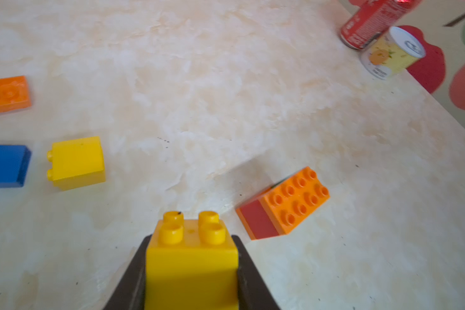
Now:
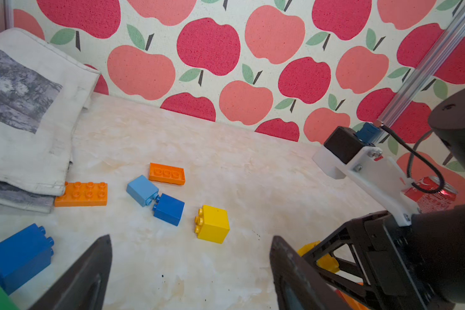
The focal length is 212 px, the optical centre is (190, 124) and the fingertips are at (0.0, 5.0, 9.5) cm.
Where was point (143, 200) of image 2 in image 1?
out of view
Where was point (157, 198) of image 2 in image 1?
out of view
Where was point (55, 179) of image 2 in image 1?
out of view
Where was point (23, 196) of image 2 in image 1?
out of view
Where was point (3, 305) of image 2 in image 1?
out of view
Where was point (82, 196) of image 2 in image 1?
out of view
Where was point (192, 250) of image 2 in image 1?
[52, 216]
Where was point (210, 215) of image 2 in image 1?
[64, 161]
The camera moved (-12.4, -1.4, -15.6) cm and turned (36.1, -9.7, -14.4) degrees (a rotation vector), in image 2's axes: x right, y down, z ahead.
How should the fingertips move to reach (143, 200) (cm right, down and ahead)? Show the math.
In image 1: out of view, so can't triangulate
Depth ≈ 31.5 cm
Right of the camera ≈ -7.0 cm
Down from the camera ≈ 10.6 cm
From the fingertips = (right, down, depth) − fingertips = (-7.0, 10.6, 31.5) − (0.0, 5.0, 9.5) = (-7.0, 5.6, 22.0) cm
Between the fingers? no
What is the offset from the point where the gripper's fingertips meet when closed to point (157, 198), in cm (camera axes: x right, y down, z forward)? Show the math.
In image 1: out of view, so can't triangulate
Depth ≈ 32.9 cm
Right of the camera ≈ -5.1 cm
Down from the camera ≈ 10.7 cm
From the fingertips = (right, down, depth) − fingertips = (-5.1, 10.7, 32.9) − (0.0, 5.0, 9.5) = (-5.1, 5.7, 23.4) cm
Between the fingers? no
